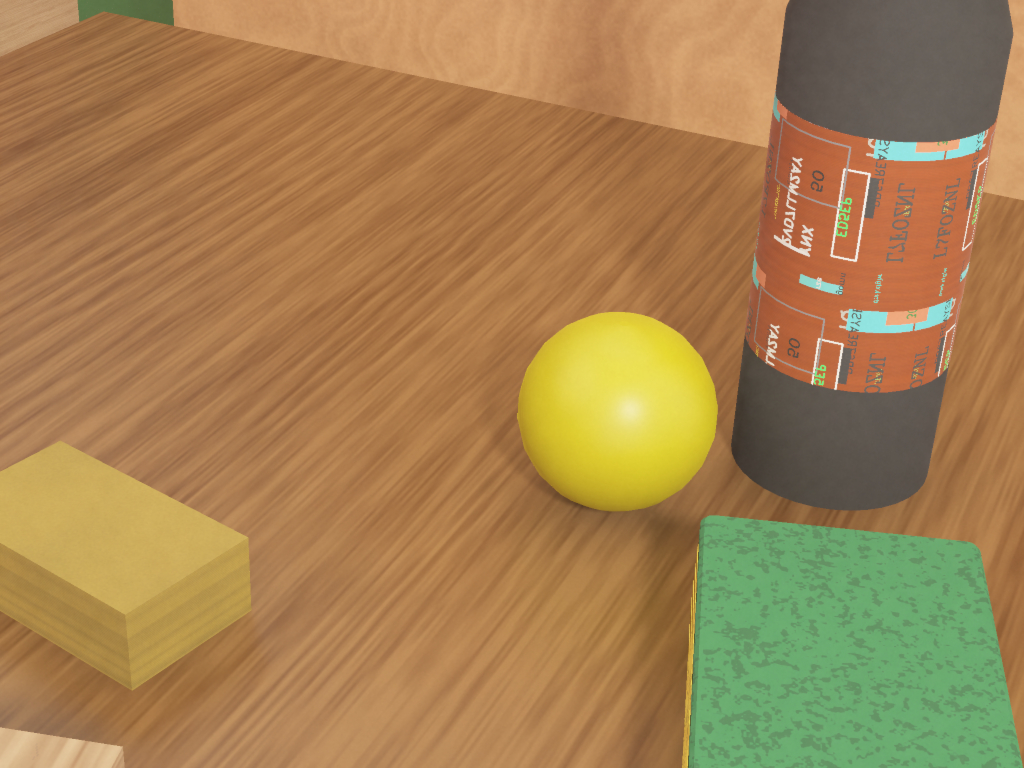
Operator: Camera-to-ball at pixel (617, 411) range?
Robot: 46.0 cm
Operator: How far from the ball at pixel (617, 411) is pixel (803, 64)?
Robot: 10.4 cm
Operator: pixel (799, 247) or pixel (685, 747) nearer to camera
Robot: pixel (685, 747)
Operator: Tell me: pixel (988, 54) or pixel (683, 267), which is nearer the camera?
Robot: pixel (988, 54)
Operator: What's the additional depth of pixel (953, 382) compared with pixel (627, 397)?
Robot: 10.9 cm
